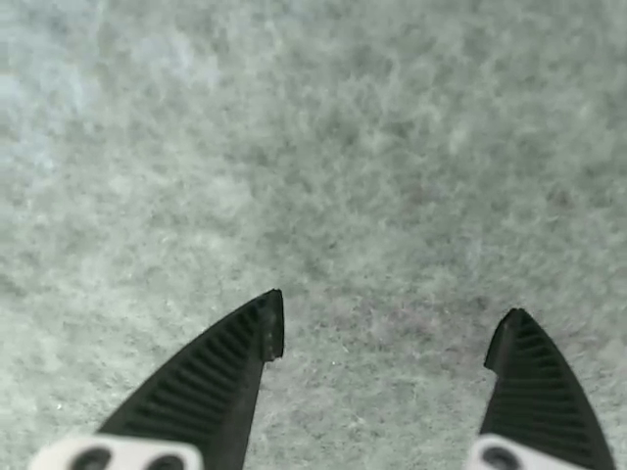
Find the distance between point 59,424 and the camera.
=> 15.6 cm
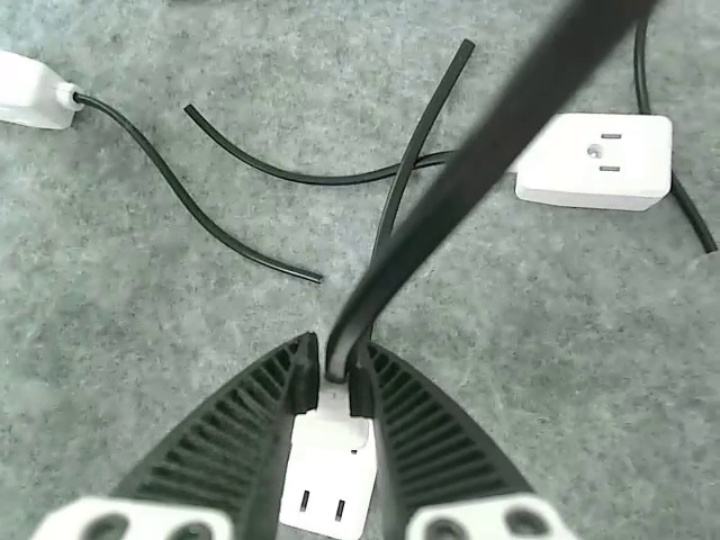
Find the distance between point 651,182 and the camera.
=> 17.6 cm
